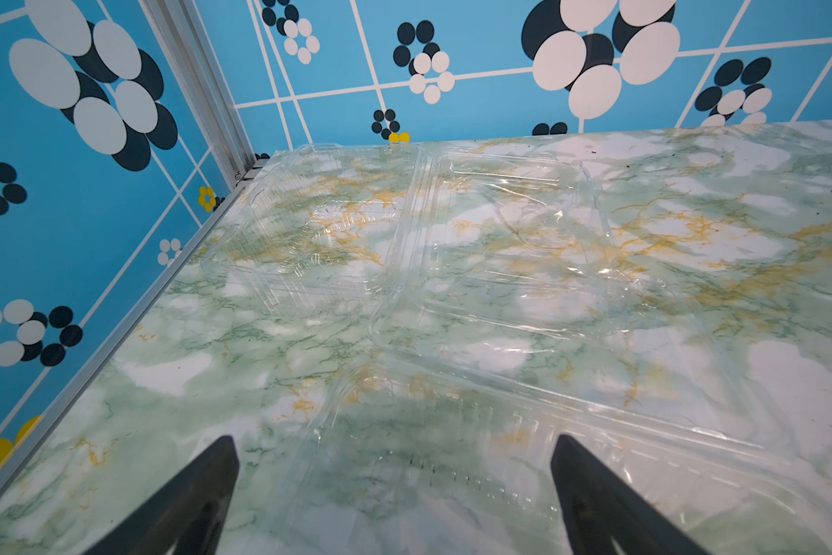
Question: If the gripper moves 400 millimeters in the direction it points, is it still short of the container at pixel (310, 244), or not?
Answer: no

Question: The container at pixel (310, 244) left of the gripper?
Answer: yes

